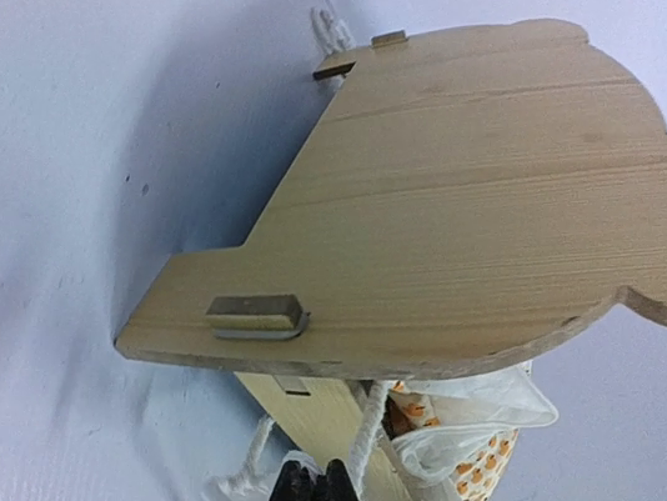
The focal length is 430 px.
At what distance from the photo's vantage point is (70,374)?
146 millimetres

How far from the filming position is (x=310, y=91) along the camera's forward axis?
15.34 inches

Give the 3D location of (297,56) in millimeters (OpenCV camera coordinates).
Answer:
(-32, -180, 369)

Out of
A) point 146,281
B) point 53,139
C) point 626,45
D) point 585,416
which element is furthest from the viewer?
point 585,416

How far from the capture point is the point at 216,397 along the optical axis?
0.756 feet

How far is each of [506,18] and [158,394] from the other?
0.595 m

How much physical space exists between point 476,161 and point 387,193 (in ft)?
0.143

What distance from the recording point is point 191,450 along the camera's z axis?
205 millimetres

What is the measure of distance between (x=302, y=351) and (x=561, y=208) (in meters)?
0.107

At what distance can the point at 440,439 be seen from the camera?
0.819 feet

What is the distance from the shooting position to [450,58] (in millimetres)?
309

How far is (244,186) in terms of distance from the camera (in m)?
0.278

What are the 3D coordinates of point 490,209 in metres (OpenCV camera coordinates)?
(0.060, -0.016, 0.157)

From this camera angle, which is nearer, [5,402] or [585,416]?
[5,402]

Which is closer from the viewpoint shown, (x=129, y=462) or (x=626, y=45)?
(x=129, y=462)

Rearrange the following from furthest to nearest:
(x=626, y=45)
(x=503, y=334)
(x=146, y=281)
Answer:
1. (x=626, y=45)
2. (x=146, y=281)
3. (x=503, y=334)

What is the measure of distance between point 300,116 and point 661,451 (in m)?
0.894

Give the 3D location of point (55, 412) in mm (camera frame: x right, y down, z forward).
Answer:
(-110, 64, 136)

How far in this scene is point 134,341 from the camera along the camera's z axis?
0.166 m

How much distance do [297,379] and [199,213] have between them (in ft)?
0.387

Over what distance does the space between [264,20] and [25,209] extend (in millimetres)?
260

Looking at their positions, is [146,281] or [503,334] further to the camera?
[146,281]

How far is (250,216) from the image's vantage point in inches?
11.13
